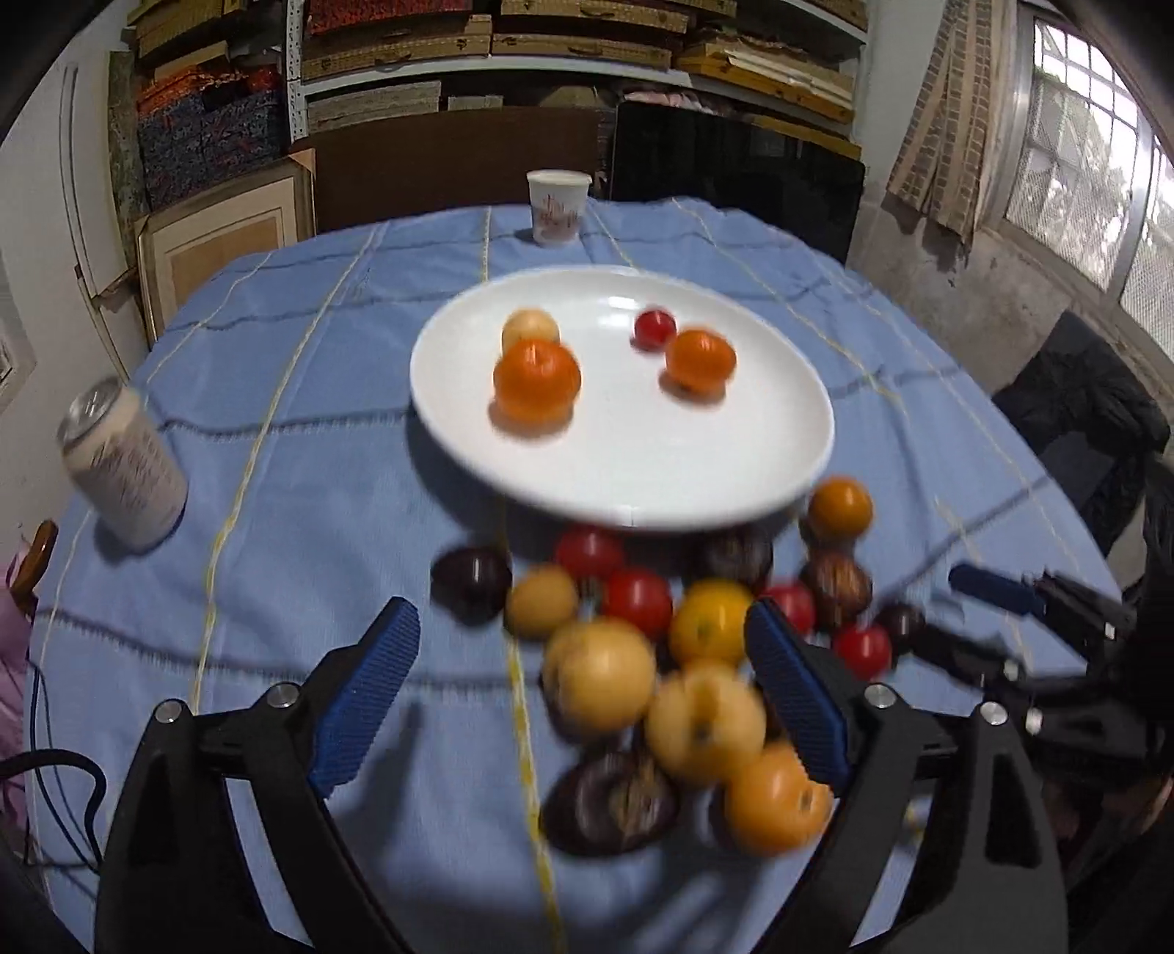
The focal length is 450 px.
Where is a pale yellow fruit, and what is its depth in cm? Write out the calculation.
Location: (530, 327)
Opposite edges: (501, 335), (555, 321)
Span in pixels = sqrt((555 - 501)**2 + (335 - 321)**2) = 56 px
True span ~ 3.3 cm
Depth = focal length * true span / span in pixels = 450 * 3.3 / 56 = 26.5 cm
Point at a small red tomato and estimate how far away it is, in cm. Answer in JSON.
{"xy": [655, 327], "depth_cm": 29.8}
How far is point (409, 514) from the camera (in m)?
0.214
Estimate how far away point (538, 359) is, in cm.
22.4
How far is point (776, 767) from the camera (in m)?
0.120
